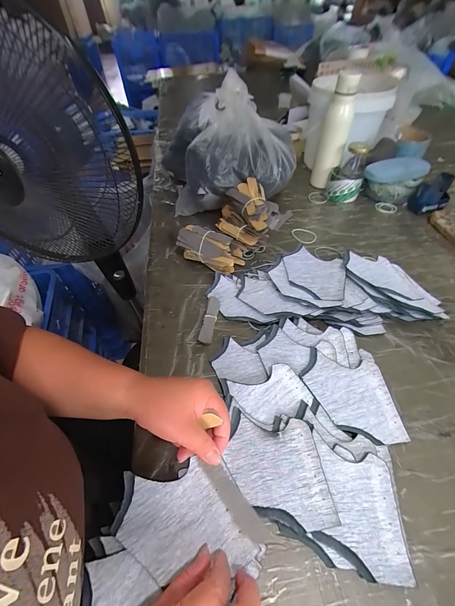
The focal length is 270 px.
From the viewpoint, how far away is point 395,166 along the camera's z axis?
0.61 metres

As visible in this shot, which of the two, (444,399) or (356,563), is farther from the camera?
(444,399)

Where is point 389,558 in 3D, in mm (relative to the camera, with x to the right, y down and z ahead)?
(152, 241, 252)

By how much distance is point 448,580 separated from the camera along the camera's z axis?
0.25 metres

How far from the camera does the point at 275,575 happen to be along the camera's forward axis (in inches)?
10.02

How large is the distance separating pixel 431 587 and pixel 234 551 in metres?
0.18

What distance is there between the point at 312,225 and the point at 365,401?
1.381ft

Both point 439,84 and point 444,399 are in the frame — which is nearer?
point 444,399

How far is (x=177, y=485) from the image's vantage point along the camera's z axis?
287 mm

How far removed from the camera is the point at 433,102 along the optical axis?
3.500ft

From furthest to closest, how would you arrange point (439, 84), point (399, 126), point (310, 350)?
point (439, 84) → point (399, 126) → point (310, 350)

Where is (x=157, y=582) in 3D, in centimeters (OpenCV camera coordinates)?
(-6.3, 25.1, 24.2)

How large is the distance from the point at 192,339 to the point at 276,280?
0.18 metres

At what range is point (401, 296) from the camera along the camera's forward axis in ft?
1.43

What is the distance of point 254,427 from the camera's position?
1.091 feet

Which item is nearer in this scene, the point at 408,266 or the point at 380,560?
the point at 380,560

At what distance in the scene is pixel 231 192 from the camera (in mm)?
573

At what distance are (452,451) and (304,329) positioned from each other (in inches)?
8.81

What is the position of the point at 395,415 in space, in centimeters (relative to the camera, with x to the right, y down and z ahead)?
(21.2, 14.2, 34.0)

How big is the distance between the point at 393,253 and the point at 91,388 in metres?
0.60

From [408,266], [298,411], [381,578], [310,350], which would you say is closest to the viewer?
[381,578]

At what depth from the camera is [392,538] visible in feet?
0.86

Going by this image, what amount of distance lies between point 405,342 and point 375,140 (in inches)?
23.55
